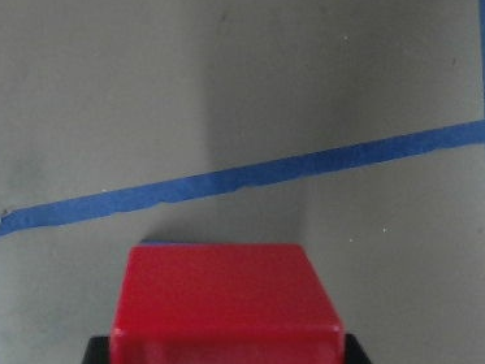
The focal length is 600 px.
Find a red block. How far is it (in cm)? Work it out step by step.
Location: (226, 341)
Edge pixels: (111, 352), (342, 352)
Apparent size = 342 - 111 = 231 px
Actual size ≈ 5.0 cm
Distance from the camera = focal length · actual size / apparent size = 600 · 5.0 / 231 = 13.0 cm
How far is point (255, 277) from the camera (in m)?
0.152
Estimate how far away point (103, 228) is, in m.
0.247
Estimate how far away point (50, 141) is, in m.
0.237
